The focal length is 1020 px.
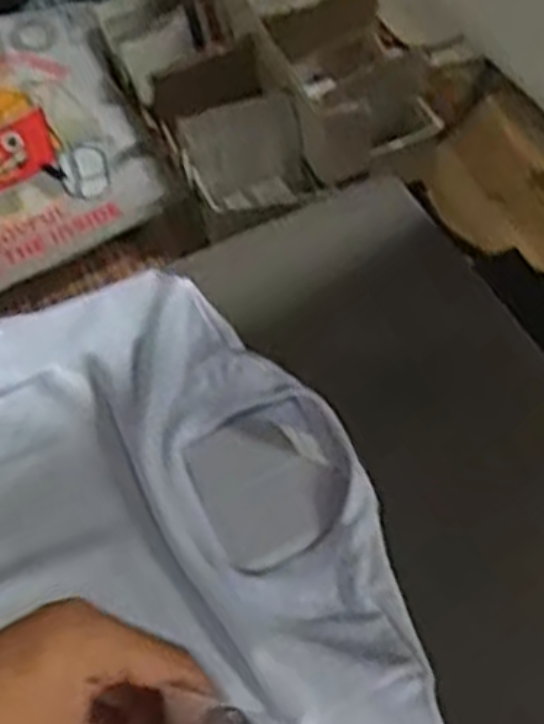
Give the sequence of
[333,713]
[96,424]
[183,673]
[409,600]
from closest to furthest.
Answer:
[183,673]
[333,713]
[409,600]
[96,424]

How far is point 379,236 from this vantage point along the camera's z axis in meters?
0.70

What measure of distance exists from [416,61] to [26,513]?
50.8cm

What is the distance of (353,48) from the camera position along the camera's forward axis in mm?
953

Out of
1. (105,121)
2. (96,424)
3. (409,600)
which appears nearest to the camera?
(409,600)

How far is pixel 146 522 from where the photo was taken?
592 millimetres

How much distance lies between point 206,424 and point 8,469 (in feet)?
0.42

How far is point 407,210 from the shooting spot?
0.70m

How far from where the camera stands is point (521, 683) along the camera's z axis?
21.72 inches

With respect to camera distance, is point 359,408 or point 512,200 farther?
point 512,200

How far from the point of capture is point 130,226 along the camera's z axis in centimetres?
88.6

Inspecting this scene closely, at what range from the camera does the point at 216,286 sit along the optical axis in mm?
712

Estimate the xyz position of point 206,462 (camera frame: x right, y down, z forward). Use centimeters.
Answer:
(-4.0, 6.1, 61.8)

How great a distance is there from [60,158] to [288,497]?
45.5cm

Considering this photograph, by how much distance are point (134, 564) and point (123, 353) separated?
15.6 cm

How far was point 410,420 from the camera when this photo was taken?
630mm

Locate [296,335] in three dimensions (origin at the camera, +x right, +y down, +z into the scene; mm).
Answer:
(16, -16, 675)

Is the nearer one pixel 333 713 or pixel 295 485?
pixel 333 713

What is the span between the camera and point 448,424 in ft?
2.06

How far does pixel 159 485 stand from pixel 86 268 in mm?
319

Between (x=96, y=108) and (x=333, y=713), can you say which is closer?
(x=333, y=713)

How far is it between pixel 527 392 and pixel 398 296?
10.2cm

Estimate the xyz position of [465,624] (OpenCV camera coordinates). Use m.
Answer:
(0.109, 0.147, 0.571)
